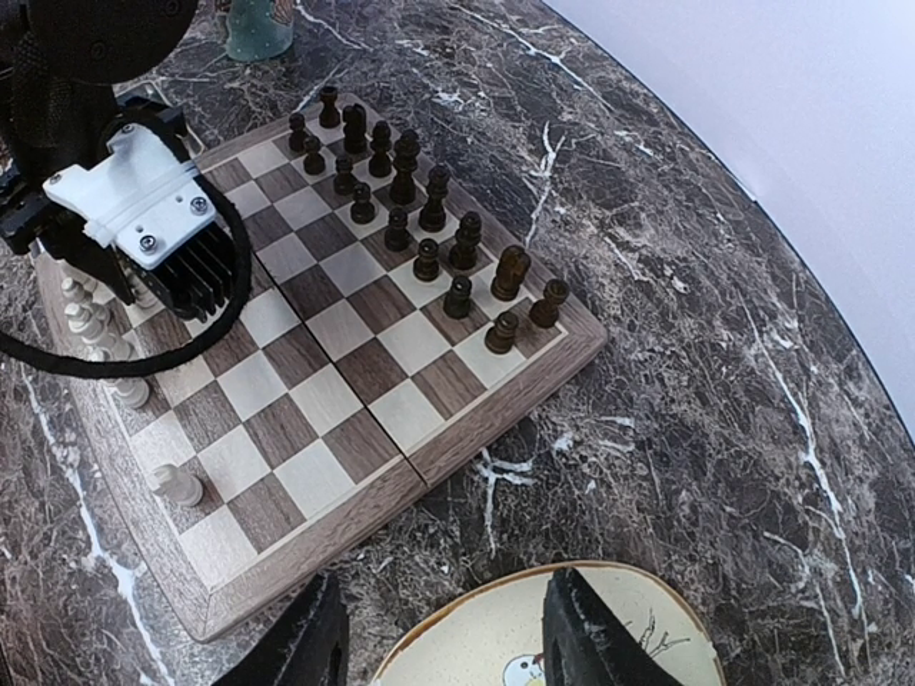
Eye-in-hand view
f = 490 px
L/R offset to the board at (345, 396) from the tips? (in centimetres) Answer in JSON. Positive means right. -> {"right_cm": -5.2}
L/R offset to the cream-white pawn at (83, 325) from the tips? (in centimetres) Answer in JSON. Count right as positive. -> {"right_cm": -21.1}
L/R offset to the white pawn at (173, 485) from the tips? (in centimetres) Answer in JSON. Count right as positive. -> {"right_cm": -13.0}
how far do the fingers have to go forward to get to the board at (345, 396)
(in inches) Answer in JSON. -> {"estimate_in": 6.0}
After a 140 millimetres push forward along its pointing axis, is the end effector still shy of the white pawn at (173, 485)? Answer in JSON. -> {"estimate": false}
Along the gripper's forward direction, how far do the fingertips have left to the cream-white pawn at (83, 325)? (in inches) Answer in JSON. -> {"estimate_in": 6.0}
